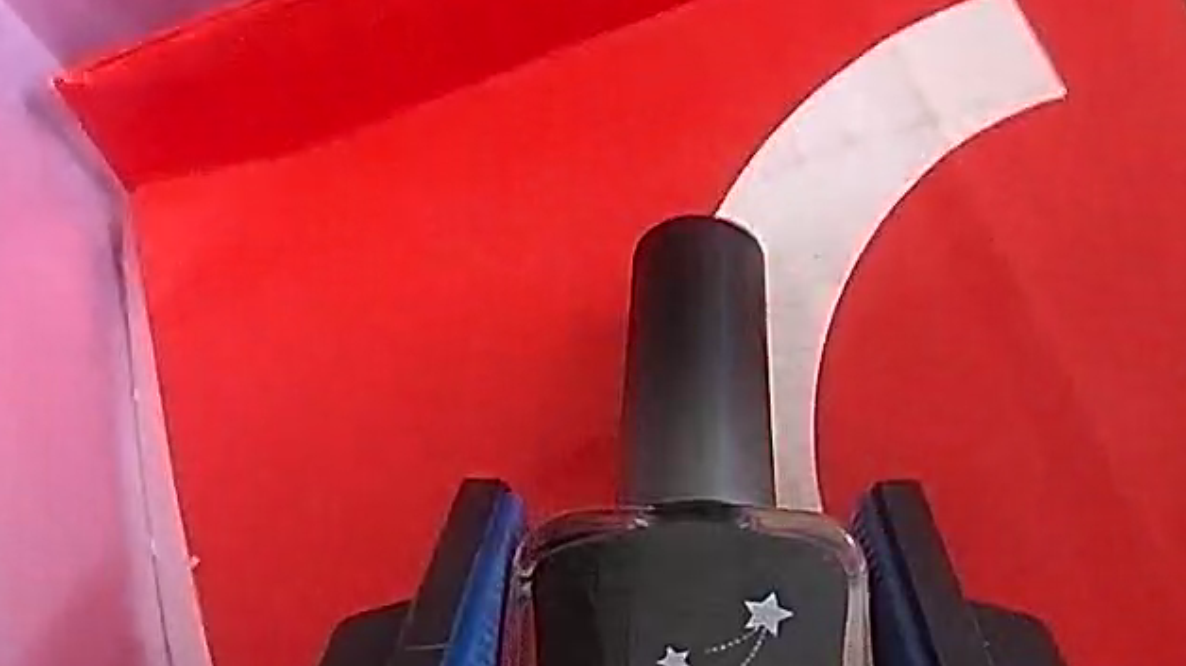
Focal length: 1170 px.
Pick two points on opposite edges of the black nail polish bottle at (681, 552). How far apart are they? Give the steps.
Physical size ≈ 3.2 cm
Endpoints: (528, 549), (864, 556)
Size in pixels = sqrt((864 - 528)^2 + (556 - 549)^2) = 336 px
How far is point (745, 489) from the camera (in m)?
0.115
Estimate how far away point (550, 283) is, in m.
0.155
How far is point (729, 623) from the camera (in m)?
0.102
